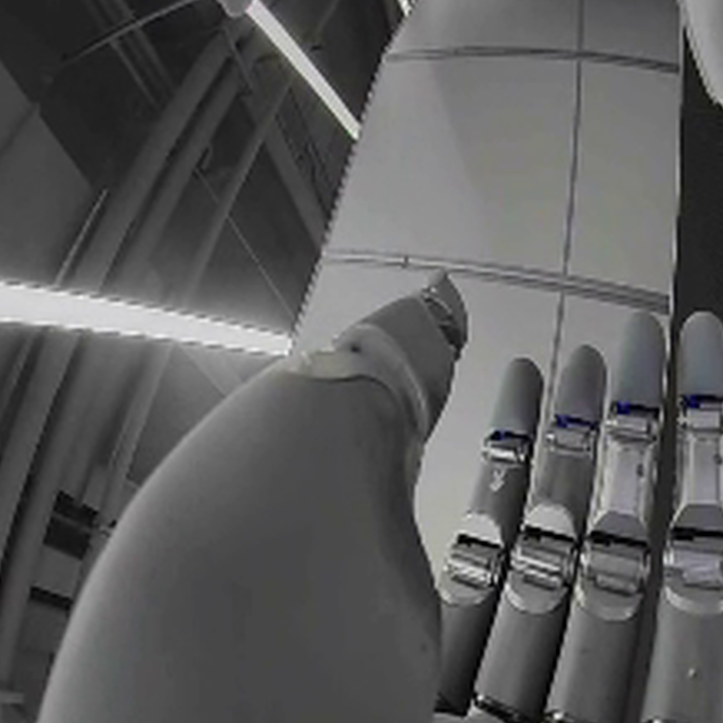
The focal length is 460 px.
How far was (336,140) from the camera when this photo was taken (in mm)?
3691

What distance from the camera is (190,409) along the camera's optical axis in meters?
3.004

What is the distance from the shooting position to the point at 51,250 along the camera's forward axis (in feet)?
6.116

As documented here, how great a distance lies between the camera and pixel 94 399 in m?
2.112

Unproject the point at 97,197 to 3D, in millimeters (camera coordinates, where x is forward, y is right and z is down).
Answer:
(2059, -1335, -708)

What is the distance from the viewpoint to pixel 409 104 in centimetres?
170.3

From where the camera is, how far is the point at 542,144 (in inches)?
54.98

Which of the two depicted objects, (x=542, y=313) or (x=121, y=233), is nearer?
(x=542, y=313)

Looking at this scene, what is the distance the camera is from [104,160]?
87.69 inches

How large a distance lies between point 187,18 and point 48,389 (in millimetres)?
1925

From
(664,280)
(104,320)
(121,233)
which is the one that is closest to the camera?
(664,280)

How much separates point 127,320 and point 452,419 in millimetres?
1074

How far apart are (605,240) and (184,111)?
2.109 meters

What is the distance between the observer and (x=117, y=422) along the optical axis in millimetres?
2220

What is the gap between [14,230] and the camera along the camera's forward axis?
1680mm

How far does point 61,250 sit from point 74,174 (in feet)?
1.014

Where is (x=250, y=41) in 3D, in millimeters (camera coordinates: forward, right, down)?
(2456, -659, -1545)

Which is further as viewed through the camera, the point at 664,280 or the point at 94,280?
the point at 94,280

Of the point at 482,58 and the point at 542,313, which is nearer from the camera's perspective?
the point at 542,313

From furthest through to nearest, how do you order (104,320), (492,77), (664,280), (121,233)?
1. (121,233)
2. (492,77)
3. (104,320)
4. (664,280)

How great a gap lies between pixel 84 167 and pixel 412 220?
183.8cm

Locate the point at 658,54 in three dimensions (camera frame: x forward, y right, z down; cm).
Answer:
(139.3, 111.0, -99.2)

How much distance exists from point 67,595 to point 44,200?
5.379 feet
